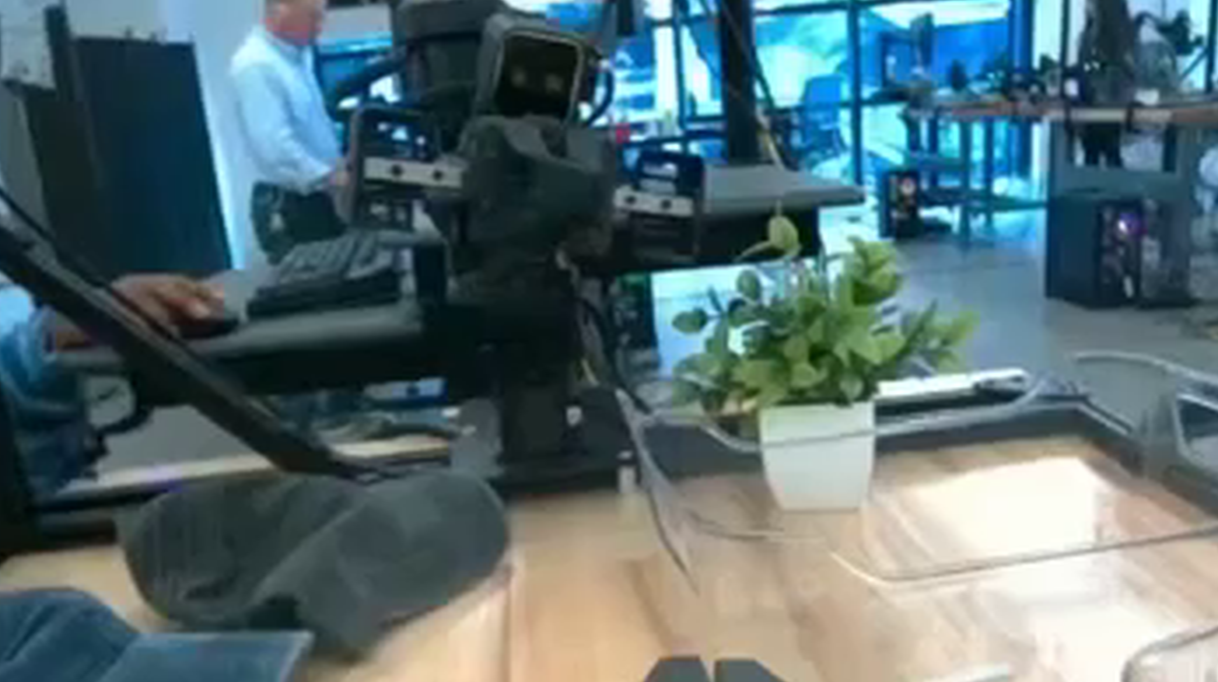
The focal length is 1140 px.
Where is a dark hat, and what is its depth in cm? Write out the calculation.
Position in the image: (330, 557)
Edges: (131, 569), (499, 562)
Apparent size = √((499 - 131)² + (569 - 562)²) = 368 px
Actual size ≈ 19.6 cm
Depth = focal length × actual size / apparent size = 1140 × 19.6 / 368 = 60.7 cm
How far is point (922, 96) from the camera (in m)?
4.785
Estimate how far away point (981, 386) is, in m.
0.830
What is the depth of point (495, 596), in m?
0.610
